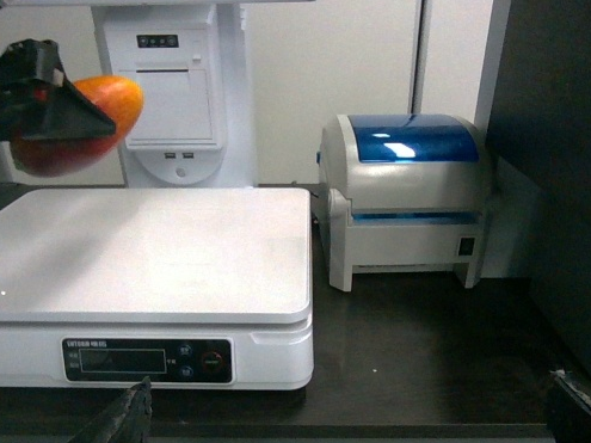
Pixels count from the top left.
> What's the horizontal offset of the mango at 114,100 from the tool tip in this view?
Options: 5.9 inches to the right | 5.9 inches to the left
5.9 inches to the left
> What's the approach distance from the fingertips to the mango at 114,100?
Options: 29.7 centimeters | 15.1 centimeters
29.7 centimeters
